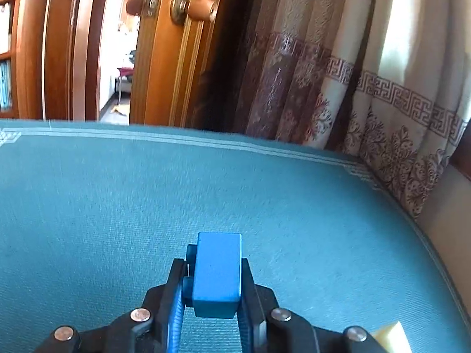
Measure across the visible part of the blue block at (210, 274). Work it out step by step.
True span ≈ 1.9 cm
Edges: (191, 274), (241, 276)
Apparent span = sqrt((241 - 191)^2 + (276 - 274)^2) = 50 px
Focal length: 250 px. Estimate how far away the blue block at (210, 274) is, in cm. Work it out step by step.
Distance = focal length * true span / apparent span = 250 * 1.9 / 50 = 9.5 cm
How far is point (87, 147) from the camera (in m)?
0.31
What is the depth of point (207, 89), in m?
0.73
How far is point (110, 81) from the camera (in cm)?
235.9
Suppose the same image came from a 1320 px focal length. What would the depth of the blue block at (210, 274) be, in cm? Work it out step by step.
Distance = focal length * true span / apparent span = 1320 * 1.9 / 50 = 50.2 cm
